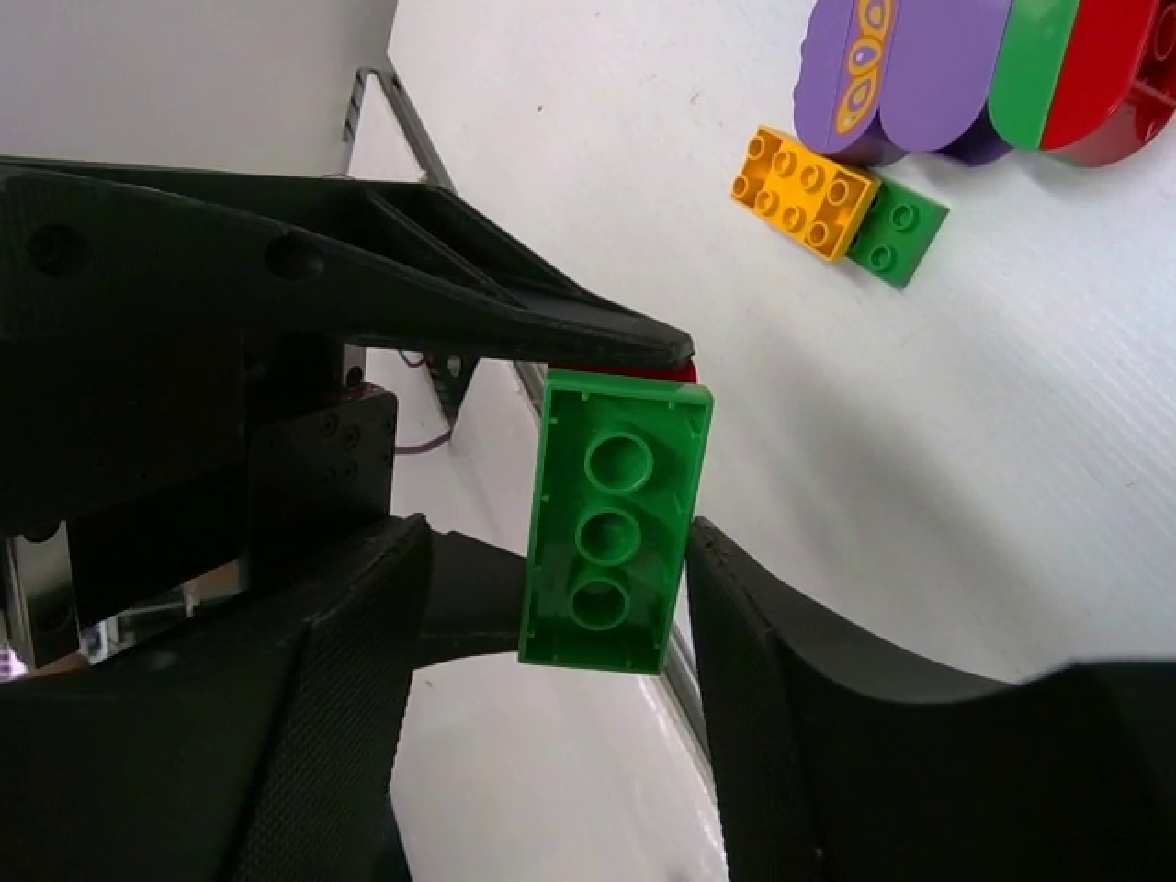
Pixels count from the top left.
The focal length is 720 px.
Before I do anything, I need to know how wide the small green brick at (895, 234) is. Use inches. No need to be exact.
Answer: The breadth of the small green brick at (895, 234) is about 1 in.
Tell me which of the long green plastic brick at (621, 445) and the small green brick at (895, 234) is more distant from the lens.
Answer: Between the long green plastic brick at (621, 445) and the small green brick at (895, 234), the more distant from the lens is the small green brick.
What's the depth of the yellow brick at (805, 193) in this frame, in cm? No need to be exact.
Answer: From where the picture was taken, the yellow brick at (805, 193) is about 28 cm away.
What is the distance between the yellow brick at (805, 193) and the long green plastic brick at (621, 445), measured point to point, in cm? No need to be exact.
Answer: The yellow brick at (805, 193) and the long green plastic brick at (621, 445) are 19 cm apart.
